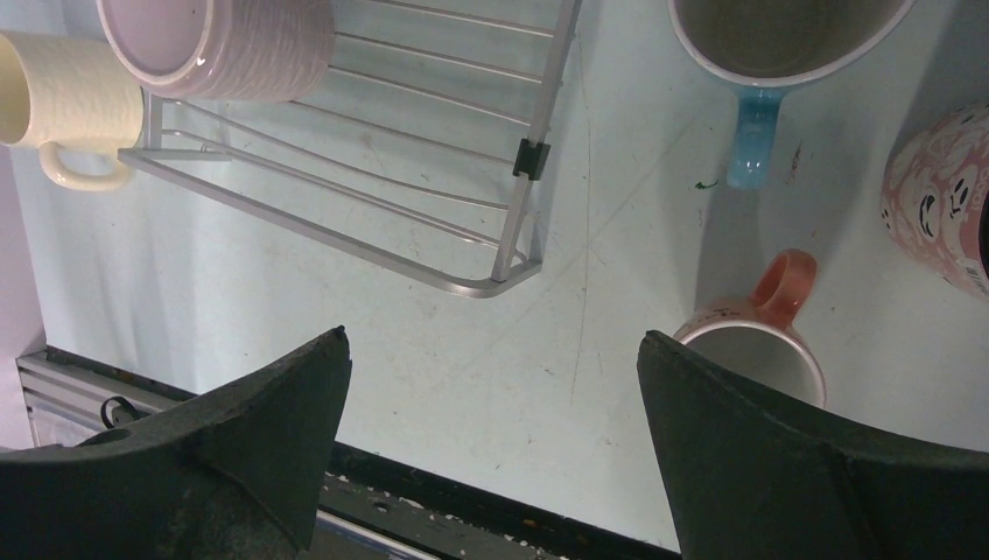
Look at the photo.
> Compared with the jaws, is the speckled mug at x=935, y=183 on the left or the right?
right
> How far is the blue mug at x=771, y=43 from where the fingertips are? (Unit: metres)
0.227 metres
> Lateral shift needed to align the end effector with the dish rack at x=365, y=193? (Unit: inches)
left by 3.9 inches
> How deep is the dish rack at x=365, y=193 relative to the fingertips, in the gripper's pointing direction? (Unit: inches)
8.4 inches
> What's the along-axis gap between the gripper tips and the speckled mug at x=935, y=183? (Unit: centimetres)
6.7 centimetres
